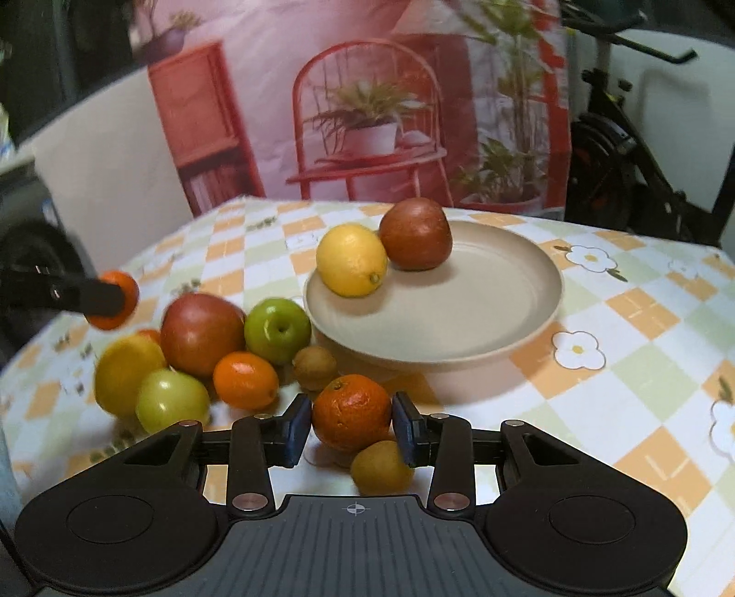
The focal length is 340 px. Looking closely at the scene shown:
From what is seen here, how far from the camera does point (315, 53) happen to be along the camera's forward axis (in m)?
0.66

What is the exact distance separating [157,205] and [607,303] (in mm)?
1291

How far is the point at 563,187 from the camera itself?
100.3 cm

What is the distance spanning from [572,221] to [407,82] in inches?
33.20

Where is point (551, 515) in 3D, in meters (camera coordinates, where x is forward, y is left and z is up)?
(0.045, -0.035, -0.034)

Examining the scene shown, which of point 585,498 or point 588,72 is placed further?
point 588,72

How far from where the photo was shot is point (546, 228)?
0.34 metres

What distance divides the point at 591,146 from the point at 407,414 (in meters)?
1.28

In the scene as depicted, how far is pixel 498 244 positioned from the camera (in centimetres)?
28.4

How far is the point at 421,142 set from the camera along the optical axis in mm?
858

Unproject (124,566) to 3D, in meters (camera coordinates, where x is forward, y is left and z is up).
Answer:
(0.031, 0.033, -0.035)

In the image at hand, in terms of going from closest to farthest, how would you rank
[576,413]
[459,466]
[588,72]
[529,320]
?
[459,466], [576,413], [529,320], [588,72]

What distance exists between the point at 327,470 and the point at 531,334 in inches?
5.29

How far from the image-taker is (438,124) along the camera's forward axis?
0.83 metres

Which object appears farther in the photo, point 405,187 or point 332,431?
point 405,187

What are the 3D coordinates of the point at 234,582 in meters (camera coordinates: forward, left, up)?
(0.035, 0.016, -0.036)

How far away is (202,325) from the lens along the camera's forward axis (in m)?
0.20

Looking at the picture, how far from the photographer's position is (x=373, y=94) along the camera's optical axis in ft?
2.48

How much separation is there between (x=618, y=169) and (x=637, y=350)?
41.58 inches

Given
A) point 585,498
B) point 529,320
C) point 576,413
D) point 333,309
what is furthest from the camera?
point 333,309

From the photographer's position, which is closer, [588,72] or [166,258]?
[166,258]

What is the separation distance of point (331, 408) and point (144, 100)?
4.121 ft

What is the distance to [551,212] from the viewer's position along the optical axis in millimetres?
1058
